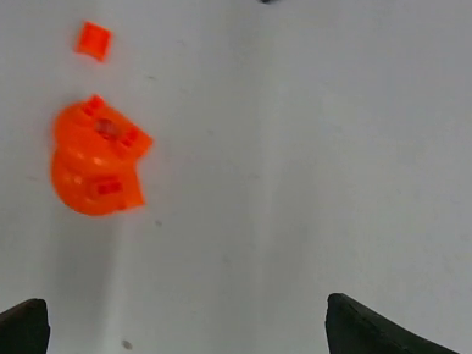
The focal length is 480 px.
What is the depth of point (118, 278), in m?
0.266
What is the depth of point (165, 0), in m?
0.288
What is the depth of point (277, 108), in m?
0.319
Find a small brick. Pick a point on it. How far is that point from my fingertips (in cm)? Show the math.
Where the fingertips would meet: at (187, 308), depth ≈ 14.9 cm
Small brick: at (93, 40), depth ≈ 26.0 cm
Forward = object depth - fingertip depth = 26.0 - 14.9 = 11.1 cm
Right of the fingertips ≈ -5.5 cm
Down from the fingertips ≈ -13.0 cm
Distance = sqrt(forward^2 + right^2 + down^2) = sqrt(11.1^2 + (-5.5)^2 + (-13.0)^2) = 18.0 cm
